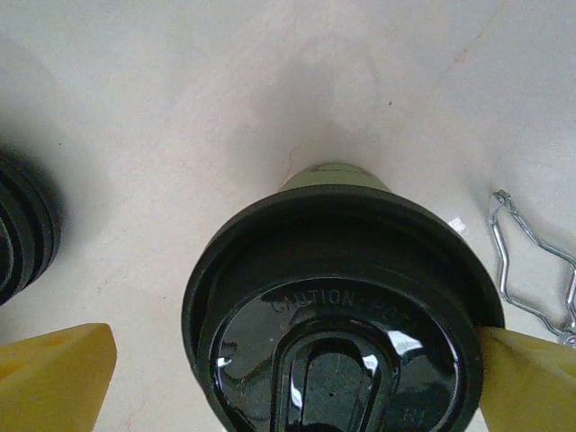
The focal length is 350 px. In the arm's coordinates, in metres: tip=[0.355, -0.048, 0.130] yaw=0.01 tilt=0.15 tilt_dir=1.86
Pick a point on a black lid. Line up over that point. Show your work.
Black lid: at (335, 301)
Spot straight below the gripper: (291, 342)
Gap right in the image ≈ 0.009 m
Gap up in the image ≈ 0.020 m
Image right, in the arm's axes = (cos(yaw), sin(yaw)) = (cos(0.01), sin(0.01)) = (1.000, 0.010)
Image up, in the arm's axes = (-sin(yaw), cos(yaw)) = (-0.010, 1.000)
Move = gap right × image right + gap up × image up = 0.009 × (1.000, 0.010) + 0.020 × (-0.010, 1.000) = (0.009, 0.020) m
Target = tip + move = (0.355, -0.048) + (0.009, 0.020) = (0.364, -0.028) m
Distance to move = √(0.009² + 0.020²) = 0.022 m
Lined up already (within 0.02 m)? 0.022 ≥ 0.02, so no
